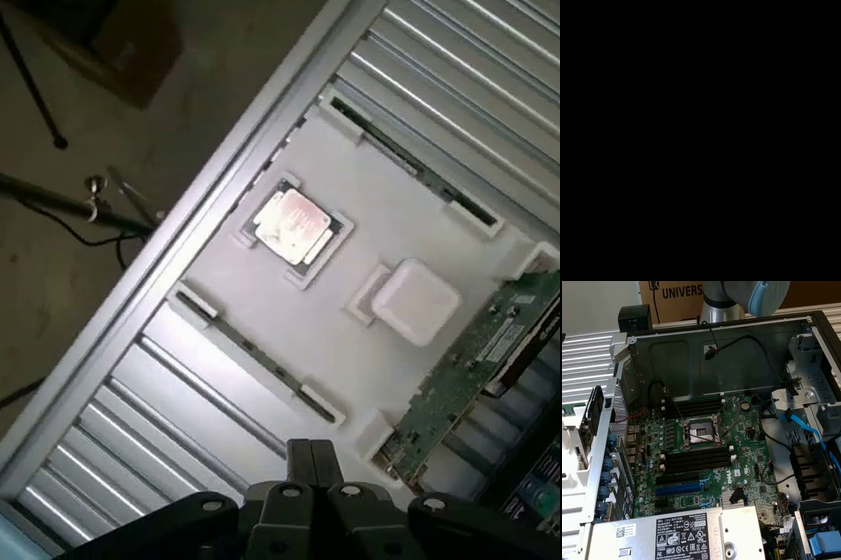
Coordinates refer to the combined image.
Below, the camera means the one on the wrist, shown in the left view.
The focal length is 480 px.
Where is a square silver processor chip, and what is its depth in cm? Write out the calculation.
Position in the image: (293, 225)
Opposite edges: (263, 202), (323, 251)
Apparent size = √((323 − 263)² + (251 − 202)²) = 77 px
Physical size ≈ 5.3 cm
Distance = focal length × physical size / apparent size = 480 × 5.3 / 77 = 33.0 cm
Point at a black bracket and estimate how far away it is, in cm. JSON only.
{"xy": [544, 328], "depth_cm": 25.6}
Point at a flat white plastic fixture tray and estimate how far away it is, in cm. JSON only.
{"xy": [375, 237], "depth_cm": 33.6}
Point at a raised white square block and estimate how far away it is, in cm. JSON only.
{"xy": [411, 299], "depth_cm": 19.3}
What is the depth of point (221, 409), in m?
0.352
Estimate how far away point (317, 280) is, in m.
0.338
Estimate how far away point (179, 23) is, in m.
1.255
